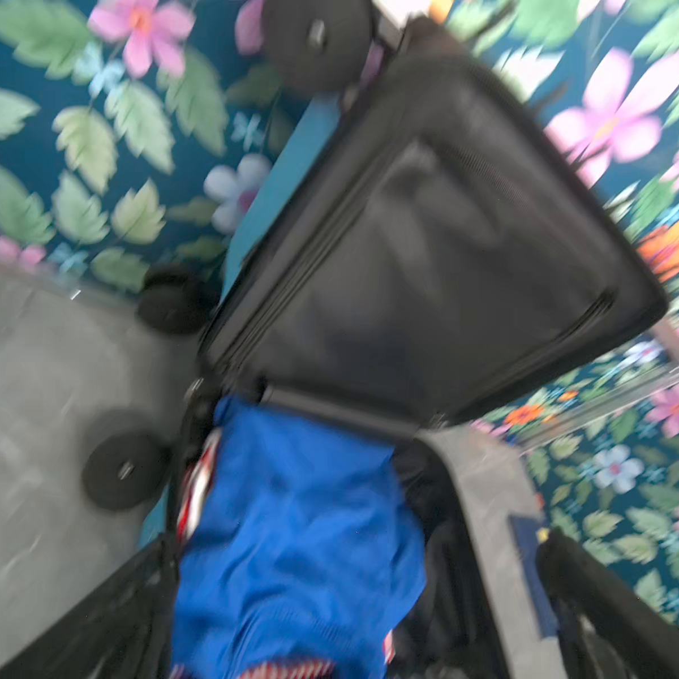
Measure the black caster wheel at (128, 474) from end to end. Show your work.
Physical span ≈ 6.0 cm
Opposite edges: (99, 445), (151, 497)
Span in pixels = √((151 - 99)² + (497 - 445)²) = 74 px
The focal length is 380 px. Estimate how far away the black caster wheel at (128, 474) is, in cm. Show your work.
Distance from the camera = focal length · physical span / span in pixels = 380 · 6.0 / 74 = 30.8 cm
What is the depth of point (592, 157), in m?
0.423
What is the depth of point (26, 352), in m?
0.357
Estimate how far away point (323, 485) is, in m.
0.404
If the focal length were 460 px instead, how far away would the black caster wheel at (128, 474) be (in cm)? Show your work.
Distance from the camera = focal length · physical span / span in pixels = 460 · 6.0 / 74 = 37.3 cm
